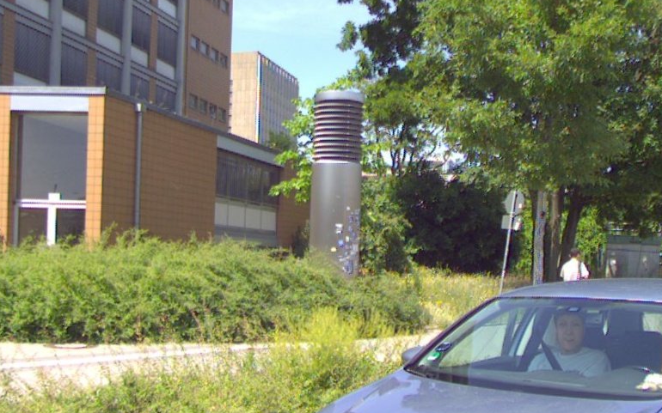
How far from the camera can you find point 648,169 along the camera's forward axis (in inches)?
1079

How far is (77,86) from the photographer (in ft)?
66.5

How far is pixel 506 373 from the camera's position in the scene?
5.22 meters

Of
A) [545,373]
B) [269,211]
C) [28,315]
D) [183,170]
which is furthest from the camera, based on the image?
[269,211]

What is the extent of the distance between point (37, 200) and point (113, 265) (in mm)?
8702

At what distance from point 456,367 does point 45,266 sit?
350 inches

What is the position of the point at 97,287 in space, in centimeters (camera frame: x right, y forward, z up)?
(-353, 1262, -117)

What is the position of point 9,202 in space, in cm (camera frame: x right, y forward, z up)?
(-799, 2060, 12)

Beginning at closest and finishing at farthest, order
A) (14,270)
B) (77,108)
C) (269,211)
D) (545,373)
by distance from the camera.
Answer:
(545,373)
(14,270)
(77,108)
(269,211)

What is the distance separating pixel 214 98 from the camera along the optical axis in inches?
2267

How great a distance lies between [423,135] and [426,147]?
0.37m

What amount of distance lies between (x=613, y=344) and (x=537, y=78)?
3.18 m

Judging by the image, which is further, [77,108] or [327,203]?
[77,108]

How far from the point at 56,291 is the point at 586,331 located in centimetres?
889

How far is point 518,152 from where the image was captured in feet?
28.6

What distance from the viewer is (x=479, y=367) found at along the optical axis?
4618 mm

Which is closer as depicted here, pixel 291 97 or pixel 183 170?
pixel 291 97

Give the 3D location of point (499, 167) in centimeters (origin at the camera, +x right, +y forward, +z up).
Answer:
(176, 926, 38)

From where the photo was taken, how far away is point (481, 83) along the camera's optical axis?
9.12 metres

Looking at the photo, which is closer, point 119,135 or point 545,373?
point 545,373

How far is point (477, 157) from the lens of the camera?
9.45m

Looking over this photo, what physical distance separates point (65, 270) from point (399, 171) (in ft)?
103

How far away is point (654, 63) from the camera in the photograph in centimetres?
3123
